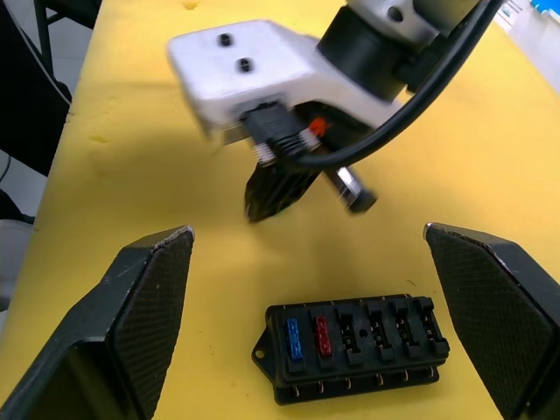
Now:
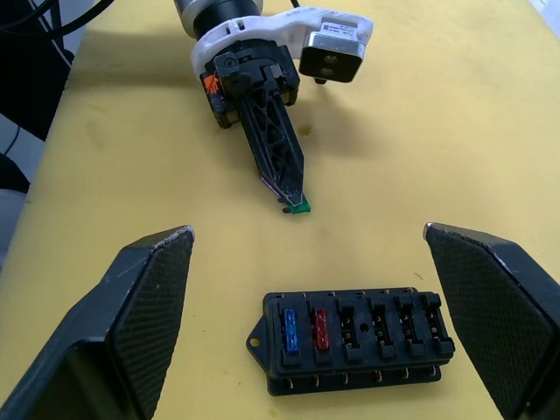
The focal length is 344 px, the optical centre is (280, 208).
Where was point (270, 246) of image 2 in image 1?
[269, 261]
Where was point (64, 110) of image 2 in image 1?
[66, 142]
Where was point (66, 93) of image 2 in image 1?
[67, 125]
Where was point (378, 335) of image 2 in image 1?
[377, 340]
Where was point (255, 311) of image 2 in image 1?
[258, 325]
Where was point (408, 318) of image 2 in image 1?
[404, 322]
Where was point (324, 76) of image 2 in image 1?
moved
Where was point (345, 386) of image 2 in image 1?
[348, 391]
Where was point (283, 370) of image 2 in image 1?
[288, 378]
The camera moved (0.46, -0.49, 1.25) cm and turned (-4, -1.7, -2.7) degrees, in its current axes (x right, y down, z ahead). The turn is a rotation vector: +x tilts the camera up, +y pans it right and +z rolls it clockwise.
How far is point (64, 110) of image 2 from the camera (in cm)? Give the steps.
Same point in image 1: (66, 142)
Lens distortion: small
With the camera's turn undone = (66, 142) rotated by (4, 1.7, 2.7) degrees = (80, 108)
Parallax in x = 80 - 64 = 16 px
Pixels from centre = 80 - 280 = -200 px
Depth = (focal length · move right - pixels from centre · move ahead) / parallax = (344 · 0.46 - (-200) · 1.25) / 16 = (158.24 - (-250)) / 16 = 408.24 / 16 = 25.5 cm
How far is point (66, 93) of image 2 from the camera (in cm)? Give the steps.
Same point in image 1: (67, 125)
Lens distortion: small
With the camera's turn undone = (67, 125) rotated by (4, 1.7, 2.7) degrees = (81, 91)
Parallax in x = 81 - 66 = 15 px
Pixels from centre = 81 - 280 = -199 px
Depth = (focal length · move right - pixels from centre · move ahead) / parallax = (344 · 0.46 - (-199) · 1.25) / 15 = (158.24 - (-248.75)) / 15 = 406.99 / 15 = 27.1 cm
